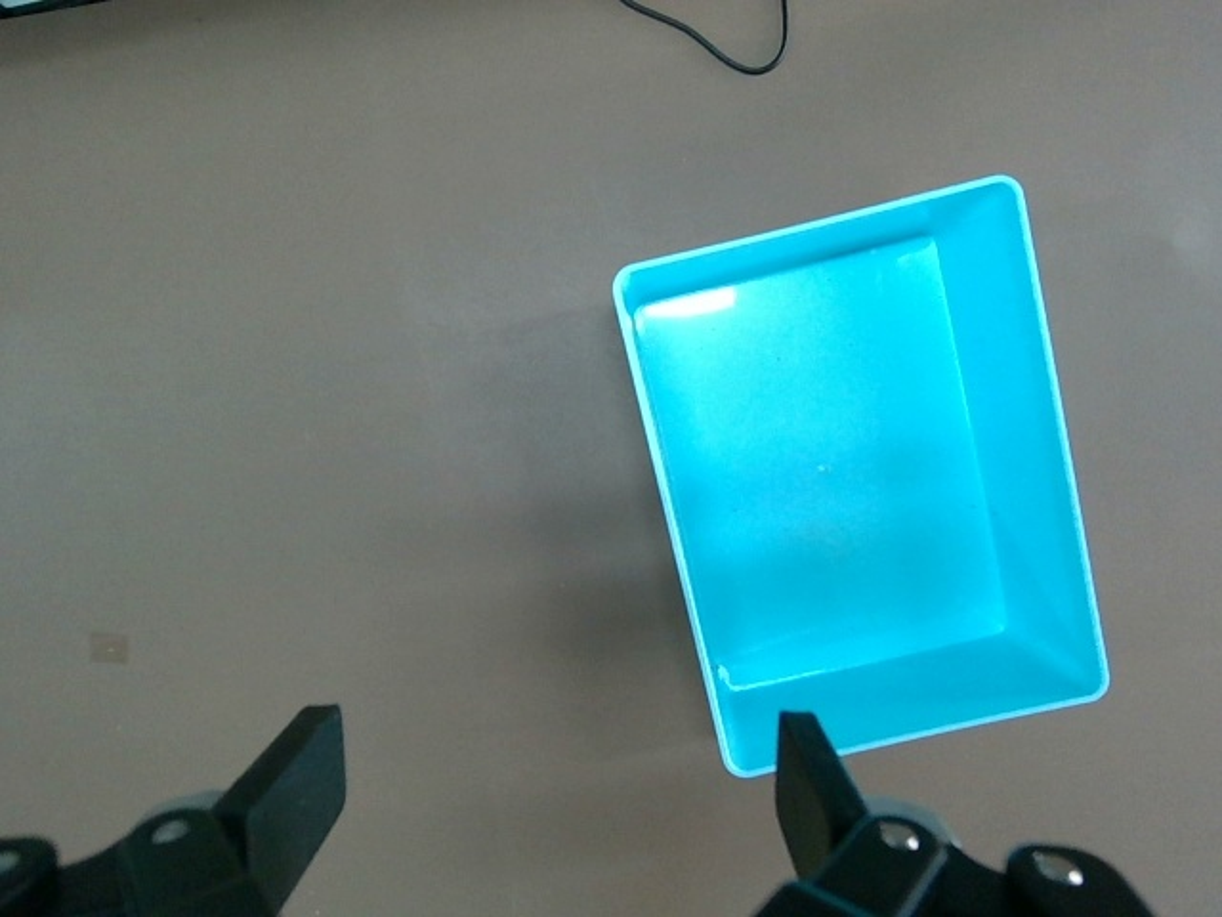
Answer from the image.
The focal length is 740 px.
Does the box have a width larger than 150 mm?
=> Yes
